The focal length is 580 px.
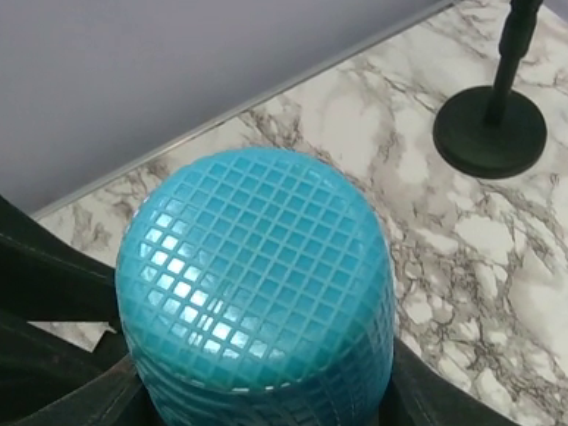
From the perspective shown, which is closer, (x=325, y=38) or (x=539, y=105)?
(x=539, y=105)

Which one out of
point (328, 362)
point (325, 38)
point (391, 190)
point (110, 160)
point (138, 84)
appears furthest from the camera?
point (325, 38)

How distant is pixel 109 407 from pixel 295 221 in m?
0.04

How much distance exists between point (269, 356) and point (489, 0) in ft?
2.36

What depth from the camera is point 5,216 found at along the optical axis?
0.17m

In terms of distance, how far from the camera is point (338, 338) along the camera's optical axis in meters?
0.07

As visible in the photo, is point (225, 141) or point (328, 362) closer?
point (328, 362)

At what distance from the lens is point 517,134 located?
1.842 feet

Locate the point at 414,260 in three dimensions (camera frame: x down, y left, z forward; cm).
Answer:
(4.4, -11.9, 52.1)

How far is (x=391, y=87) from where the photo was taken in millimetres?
635

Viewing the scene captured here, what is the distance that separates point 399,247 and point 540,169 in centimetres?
16.2

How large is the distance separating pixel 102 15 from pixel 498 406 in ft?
1.56

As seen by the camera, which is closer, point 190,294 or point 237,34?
point 190,294

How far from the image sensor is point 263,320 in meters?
0.07

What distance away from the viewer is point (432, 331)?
1.584 feet

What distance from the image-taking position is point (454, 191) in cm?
55.4

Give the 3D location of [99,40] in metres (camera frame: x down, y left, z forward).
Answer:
(-0.157, 0.169, 0.546)

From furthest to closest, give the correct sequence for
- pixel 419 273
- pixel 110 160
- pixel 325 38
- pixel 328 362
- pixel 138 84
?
pixel 325 38, pixel 110 160, pixel 138 84, pixel 419 273, pixel 328 362

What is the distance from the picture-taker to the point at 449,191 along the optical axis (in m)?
0.56

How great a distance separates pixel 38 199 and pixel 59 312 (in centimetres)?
48.7

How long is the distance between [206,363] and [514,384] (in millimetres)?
445

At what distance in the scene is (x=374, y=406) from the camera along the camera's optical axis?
97mm

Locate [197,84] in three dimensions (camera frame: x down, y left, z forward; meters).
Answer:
(-0.138, 0.093, 0.640)
